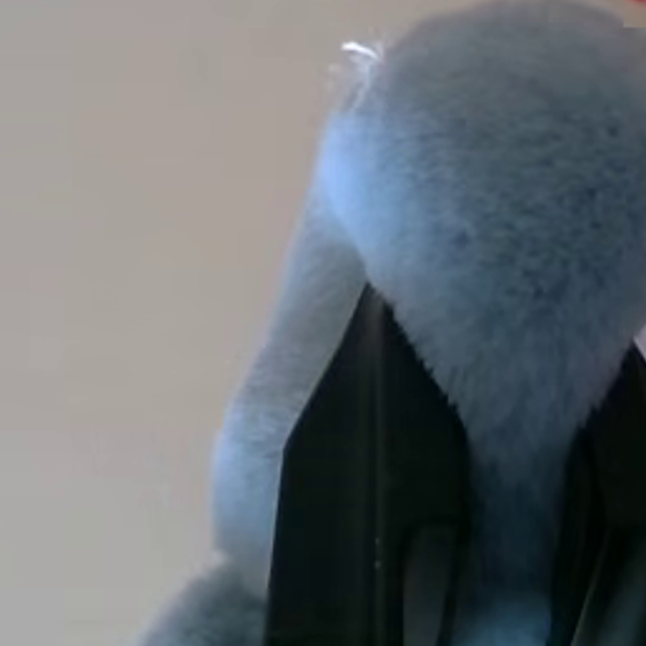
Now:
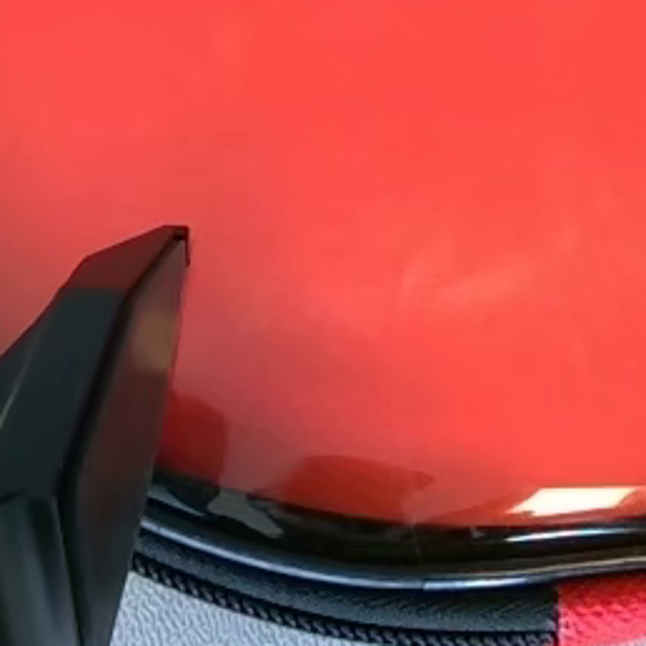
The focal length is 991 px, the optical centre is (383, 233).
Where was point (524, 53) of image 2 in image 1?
out of view
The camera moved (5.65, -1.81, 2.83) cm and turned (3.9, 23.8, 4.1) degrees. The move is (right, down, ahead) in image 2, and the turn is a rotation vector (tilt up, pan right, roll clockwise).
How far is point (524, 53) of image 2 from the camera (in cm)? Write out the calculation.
Same point in image 1: out of view, so can't triangulate
Estimated depth ≈ 15.0 cm
